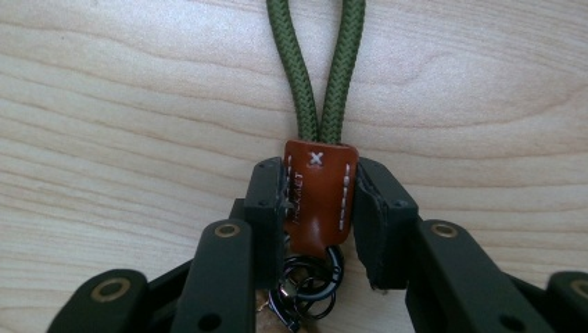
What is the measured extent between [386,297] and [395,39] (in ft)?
0.312

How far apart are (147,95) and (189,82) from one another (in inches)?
0.61

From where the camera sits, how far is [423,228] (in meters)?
0.070

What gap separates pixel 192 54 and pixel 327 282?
0.086 metres

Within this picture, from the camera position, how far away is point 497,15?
0.100 m

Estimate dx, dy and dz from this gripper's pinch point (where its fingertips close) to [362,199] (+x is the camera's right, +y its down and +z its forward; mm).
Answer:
(10, 2, -30)

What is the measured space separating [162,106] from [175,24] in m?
0.028

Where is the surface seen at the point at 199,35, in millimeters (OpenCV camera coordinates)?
(-32, -44, 102)

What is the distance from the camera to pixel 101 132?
10.7 cm

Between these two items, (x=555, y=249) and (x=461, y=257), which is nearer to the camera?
(x=461, y=257)

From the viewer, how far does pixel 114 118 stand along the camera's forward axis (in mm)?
107

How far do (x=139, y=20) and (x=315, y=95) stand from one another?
0.065 metres

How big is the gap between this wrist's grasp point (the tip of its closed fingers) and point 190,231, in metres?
0.051

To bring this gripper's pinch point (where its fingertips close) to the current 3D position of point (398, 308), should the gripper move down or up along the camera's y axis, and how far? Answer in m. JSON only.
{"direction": "down", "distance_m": 0.049}

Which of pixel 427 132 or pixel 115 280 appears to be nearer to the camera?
pixel 115 280

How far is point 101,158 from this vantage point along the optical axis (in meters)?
0.109

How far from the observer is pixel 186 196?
0.111m

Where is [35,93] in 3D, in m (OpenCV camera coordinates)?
(-0.091, -0.026, 0.105)

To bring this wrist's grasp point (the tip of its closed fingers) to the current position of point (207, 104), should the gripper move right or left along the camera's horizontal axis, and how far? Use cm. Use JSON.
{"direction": "left", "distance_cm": 3.9}

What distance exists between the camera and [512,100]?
104 mm

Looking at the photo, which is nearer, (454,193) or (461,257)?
(461,257)

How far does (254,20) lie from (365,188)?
67mm

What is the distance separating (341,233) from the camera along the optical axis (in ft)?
0.288

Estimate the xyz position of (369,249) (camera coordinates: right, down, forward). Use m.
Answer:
(0.020, 0.022, 0.080)

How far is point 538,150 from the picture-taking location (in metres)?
0.107
